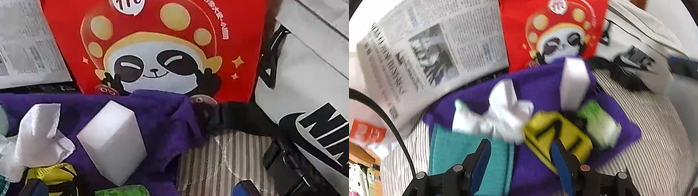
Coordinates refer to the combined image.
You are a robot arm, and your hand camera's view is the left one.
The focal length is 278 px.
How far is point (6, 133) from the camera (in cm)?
34.3
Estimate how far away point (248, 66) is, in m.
0.271
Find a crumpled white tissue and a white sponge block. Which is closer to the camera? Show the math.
Crumpled white tissue: pixel (40, 141), depth ≈ 32.5 cm
White sponge block: pixel (112, 144), depth ≈ 24.5 cm
Compare the depths: 24.5 < 32.5
Closer to the camera: white sponge block
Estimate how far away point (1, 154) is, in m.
0.308
